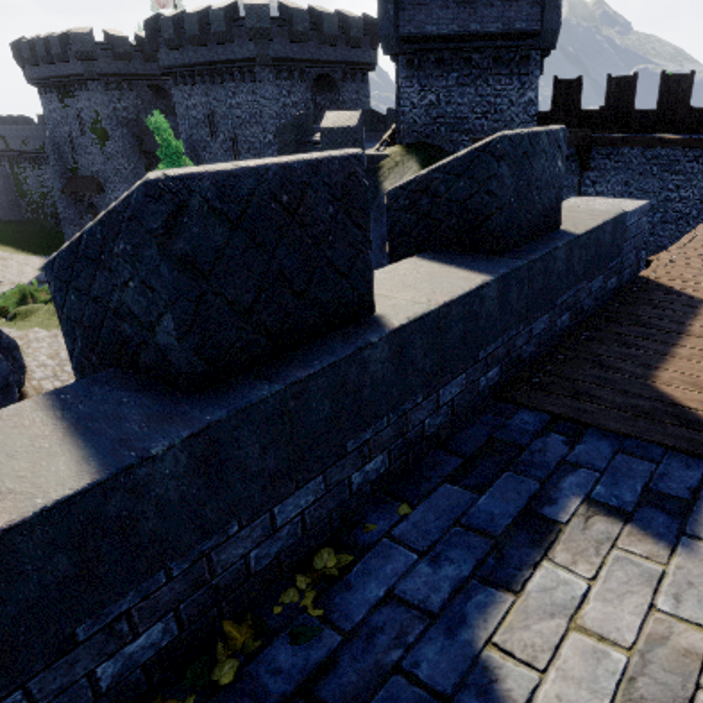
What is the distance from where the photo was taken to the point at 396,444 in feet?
12.0

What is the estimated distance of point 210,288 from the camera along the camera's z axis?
2.71 m

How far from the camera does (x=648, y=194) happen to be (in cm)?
1940

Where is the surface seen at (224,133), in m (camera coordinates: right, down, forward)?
(-8.24, -14.61, 39.75)

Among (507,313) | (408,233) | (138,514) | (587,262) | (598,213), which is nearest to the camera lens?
(138,514)

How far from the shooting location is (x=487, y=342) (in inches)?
170

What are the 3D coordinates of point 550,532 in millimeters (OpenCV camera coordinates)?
(1156, 1045, 3189)

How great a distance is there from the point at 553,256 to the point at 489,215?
76 cm

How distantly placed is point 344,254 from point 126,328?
1.20 metres

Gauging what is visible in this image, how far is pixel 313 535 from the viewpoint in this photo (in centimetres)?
322

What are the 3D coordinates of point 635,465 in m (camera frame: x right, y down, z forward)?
(1.92, 0.77, 3.63)

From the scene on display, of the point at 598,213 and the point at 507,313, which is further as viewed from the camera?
the point at 598,213

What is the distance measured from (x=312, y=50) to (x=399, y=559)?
39.6m

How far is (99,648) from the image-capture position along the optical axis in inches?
93.0

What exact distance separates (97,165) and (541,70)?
43147 millimetres

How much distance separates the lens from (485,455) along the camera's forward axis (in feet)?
13.0

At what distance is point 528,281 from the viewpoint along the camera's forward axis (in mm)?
4667

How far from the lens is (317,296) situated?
3231mm

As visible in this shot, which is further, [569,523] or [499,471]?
[499,471]

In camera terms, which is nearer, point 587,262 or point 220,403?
point 220,403

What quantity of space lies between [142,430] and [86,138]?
185 ft

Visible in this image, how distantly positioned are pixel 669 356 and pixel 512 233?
192cm

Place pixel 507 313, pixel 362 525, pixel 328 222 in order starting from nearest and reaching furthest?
pixel 328 222
pixel 362 525
pixel 507 313
